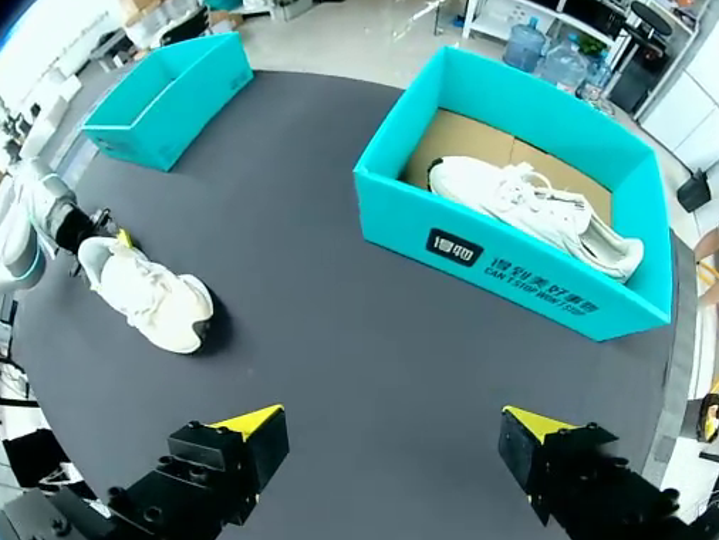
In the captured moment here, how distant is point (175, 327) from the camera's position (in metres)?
0.31

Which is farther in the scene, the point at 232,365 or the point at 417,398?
the point at 232,365

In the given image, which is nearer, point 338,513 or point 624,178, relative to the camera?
point 338,513

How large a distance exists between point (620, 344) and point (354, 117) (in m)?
0.57

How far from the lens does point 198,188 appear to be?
455mm

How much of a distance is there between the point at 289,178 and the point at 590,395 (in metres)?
0.54

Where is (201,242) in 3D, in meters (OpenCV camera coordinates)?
(-0.245, -0.048, 0.415)

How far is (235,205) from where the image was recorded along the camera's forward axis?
1.415 ft

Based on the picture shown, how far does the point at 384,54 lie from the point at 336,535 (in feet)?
8.05

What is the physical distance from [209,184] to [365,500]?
527 millimetres

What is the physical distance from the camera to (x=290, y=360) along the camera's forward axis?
0.34m

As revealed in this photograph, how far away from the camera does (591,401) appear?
0.29 metres

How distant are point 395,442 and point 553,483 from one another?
0.922ft

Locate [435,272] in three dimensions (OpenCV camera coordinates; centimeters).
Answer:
(9.5, 0.2, 36.8)

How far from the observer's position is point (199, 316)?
31.4 cm

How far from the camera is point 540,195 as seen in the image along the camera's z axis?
30.0 cm

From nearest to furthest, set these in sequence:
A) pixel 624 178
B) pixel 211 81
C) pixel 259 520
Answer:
pixel 259 520
pixel 624 178
pixel 211 81

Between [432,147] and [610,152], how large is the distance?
302mm

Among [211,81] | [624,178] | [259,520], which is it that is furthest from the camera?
[211,81]

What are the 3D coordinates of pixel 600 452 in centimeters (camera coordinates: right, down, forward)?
(6.5, 4.9, 5.0)

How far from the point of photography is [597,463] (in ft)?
0.16

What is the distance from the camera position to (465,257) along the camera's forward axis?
30.9cm

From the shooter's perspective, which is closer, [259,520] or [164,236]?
[259,520]
